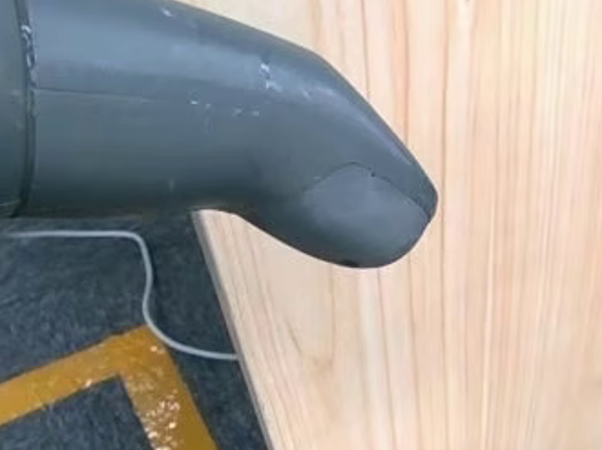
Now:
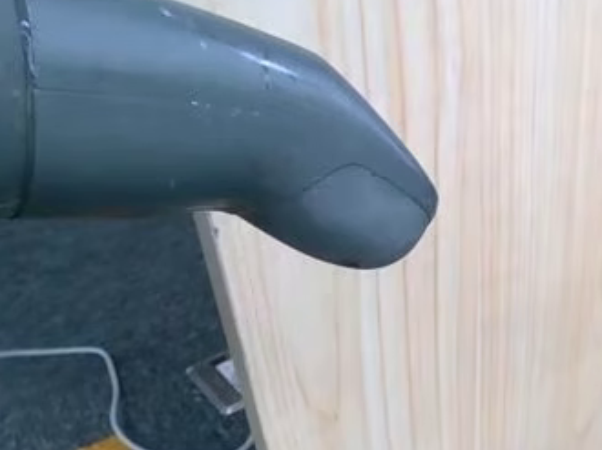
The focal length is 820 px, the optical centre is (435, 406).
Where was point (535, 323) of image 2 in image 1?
[553, 270]
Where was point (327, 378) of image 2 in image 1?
[321, 324]
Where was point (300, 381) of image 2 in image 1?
[291, 328]
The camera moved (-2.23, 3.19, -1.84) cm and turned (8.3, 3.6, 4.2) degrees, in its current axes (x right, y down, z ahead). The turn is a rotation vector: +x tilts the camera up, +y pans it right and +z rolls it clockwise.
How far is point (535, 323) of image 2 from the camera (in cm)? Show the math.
Match in image 1: (553, 270)
Lens distortion: small
Corrected for the turn = (553, 270) rotated by (-8.3, -3.6, -4.2) degrees = (494, 384)
Parallax in y = 384 - 323 = 61 px
Pixels from centre = 384 - 406 = -22 px
Depth = (focal length × move down - pixels from centre × move ahead) / parallax = (820 × 3.19 - (-22) × (-1.84)) / 61 = (2615.8 - 40.48) / 61 = 2575.32 / 61 = 42.2 cm
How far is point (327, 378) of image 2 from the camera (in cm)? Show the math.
Match in image 1: (321, 324)
Lens distortion: small
Corrected for the turn = (321, 324) rotated by (-8.3, -3.6, -4.2) degrees = (267, 453)
Parallax in y = 453 - 378 = 75 px
Pixels from centre = 453 - 406 = 47 px
Depth = (focal length × move down - pixels from centre × move ahead) / parallax = (820 × 3.19 - 47 × (-1.84)) / 75 = (2615.8 - (-86.48)) / 75 = 2702.28 / 75 = 36.0 cm
